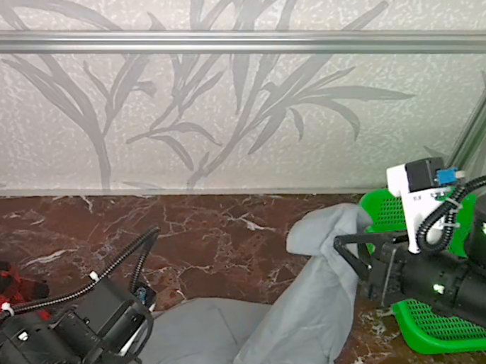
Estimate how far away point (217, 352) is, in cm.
91.6
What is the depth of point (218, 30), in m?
0.98
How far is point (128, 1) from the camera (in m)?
0.94
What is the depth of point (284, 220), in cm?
120.3
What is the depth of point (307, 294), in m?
0.68
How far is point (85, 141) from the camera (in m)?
1.18
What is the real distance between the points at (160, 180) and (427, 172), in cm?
81.2
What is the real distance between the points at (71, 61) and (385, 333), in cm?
81.1
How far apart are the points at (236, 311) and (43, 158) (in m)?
0.59
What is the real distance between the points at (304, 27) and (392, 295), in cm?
63.9
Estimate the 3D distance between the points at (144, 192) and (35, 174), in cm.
26.6
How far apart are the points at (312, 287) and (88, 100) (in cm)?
65.7
